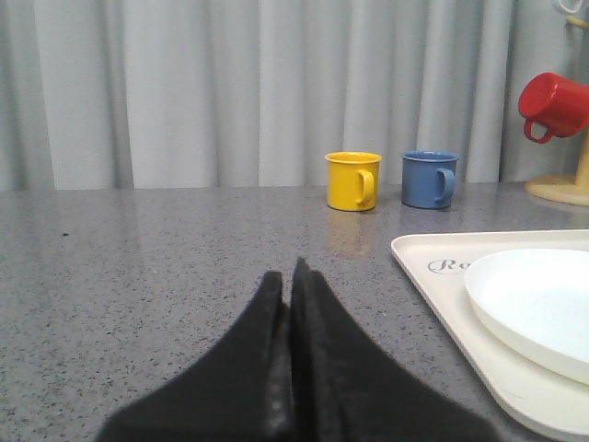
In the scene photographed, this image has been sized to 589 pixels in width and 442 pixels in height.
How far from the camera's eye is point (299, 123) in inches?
29.38

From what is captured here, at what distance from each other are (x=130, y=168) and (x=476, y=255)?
0.56 meters

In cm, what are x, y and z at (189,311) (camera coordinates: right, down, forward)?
(-8.2, 8.6, 35.2)

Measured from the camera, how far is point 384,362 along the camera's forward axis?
0.247 ft

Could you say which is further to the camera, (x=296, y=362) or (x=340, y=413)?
(x=296, y=362)

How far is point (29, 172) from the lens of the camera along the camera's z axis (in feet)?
2.48

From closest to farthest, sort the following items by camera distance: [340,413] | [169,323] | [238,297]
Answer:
[340,413], [169,323], [238,297]

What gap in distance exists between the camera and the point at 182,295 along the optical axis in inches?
14.89

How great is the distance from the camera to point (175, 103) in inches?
28.42

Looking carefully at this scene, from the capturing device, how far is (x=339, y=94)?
75.9cm

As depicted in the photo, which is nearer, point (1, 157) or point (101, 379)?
point (101, 379)

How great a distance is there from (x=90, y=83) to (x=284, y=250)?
447 mm

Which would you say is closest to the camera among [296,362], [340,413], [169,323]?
[340,413]

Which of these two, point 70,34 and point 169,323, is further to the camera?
point 70,34

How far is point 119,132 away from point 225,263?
41.0 centimetres

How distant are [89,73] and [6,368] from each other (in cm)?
52.8

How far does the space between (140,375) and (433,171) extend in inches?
17.65

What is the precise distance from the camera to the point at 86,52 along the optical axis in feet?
2.27

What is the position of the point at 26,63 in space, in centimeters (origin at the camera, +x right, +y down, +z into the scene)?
(-41.6, -21.2, 70.5)

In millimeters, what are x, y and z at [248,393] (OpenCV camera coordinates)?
(-7, 27, 64)

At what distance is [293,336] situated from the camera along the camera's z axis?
109mm

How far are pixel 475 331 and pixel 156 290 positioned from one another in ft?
0.84

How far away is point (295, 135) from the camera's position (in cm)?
75.1
